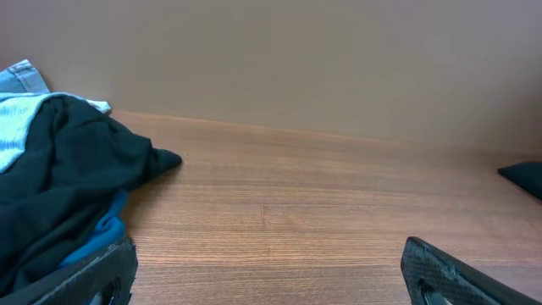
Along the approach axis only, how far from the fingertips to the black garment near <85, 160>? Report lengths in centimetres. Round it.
19 centimetres or so.
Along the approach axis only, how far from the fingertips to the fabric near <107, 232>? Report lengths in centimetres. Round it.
13 centimetres or so.
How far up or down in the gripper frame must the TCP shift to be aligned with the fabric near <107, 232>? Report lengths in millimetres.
Move 115 millimetres down.
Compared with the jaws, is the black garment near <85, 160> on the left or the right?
Left, as far as I can tell.
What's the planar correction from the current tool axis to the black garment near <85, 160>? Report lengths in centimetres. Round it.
Go 20 centimetres left and 7 centimetres down.
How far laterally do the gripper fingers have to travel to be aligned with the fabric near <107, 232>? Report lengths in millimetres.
159 millimetres left, approximately.
